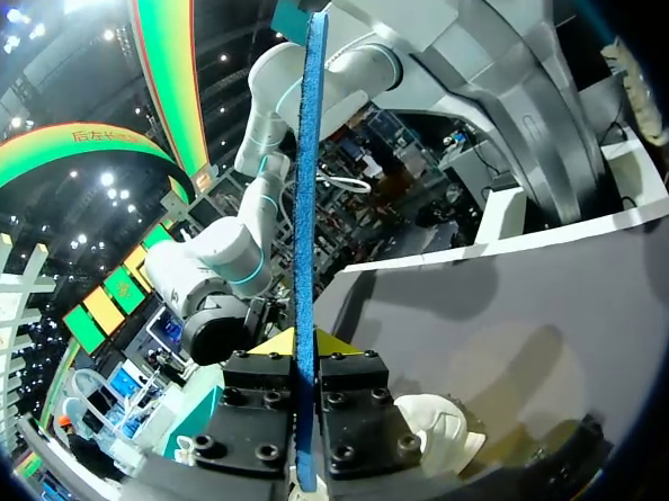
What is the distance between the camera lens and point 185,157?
180.73 inches

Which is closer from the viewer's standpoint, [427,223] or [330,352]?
[330,352]

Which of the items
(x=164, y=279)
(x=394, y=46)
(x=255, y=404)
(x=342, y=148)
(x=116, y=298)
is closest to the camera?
(x=255, y=404)

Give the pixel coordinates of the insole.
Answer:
[305,200]

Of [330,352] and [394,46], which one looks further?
[394,46]

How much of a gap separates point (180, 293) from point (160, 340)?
22.012ft

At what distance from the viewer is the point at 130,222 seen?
4.75m

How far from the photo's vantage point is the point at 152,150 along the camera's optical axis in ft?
10.88

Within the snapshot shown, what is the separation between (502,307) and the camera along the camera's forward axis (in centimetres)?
29.1

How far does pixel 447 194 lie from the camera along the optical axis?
2086 mm

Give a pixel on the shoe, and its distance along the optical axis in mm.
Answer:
(437, 428), 157 mm

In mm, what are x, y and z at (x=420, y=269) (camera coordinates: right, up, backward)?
(215, -48, -568)

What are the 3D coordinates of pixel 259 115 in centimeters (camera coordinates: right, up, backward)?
(-13.4, 24.9, -37.3)

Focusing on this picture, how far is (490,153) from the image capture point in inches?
32.27

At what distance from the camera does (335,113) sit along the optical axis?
0.33 metres

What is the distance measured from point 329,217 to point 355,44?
2.20 metres

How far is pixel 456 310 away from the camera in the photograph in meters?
0.37

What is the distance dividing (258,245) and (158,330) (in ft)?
21.91

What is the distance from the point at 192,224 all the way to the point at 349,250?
71.07 inches
